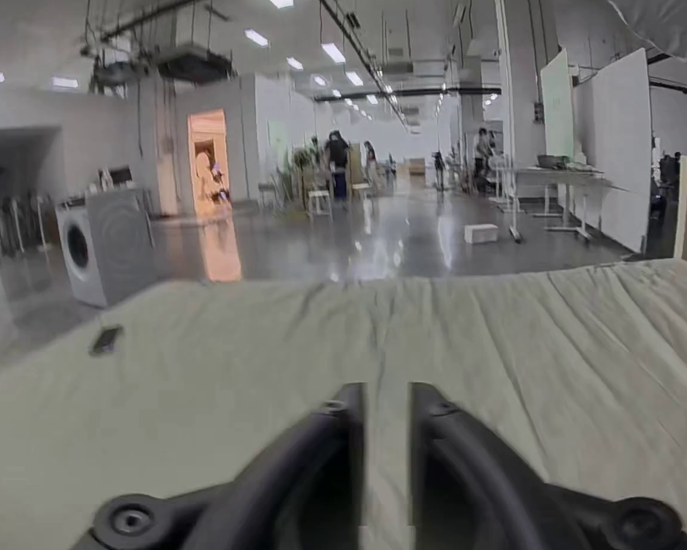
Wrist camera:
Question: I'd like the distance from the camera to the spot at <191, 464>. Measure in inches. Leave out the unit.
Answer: 15.7

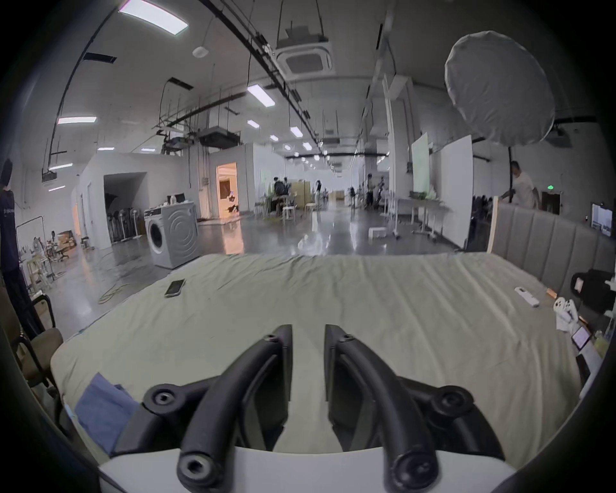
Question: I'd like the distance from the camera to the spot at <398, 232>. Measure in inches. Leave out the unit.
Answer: 140.5

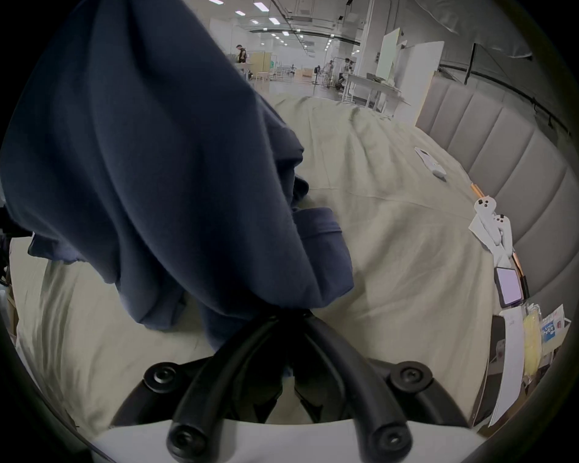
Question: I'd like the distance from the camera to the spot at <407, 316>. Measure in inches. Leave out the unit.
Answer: 4.7

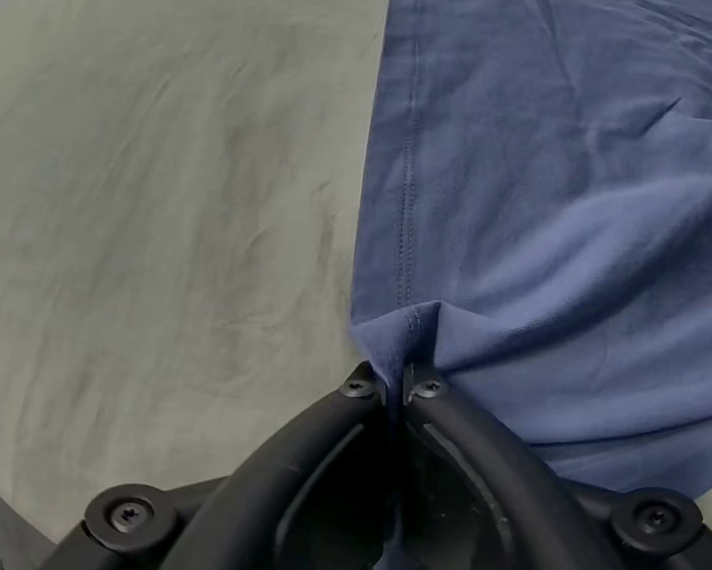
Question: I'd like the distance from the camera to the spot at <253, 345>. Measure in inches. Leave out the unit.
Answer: 5.2

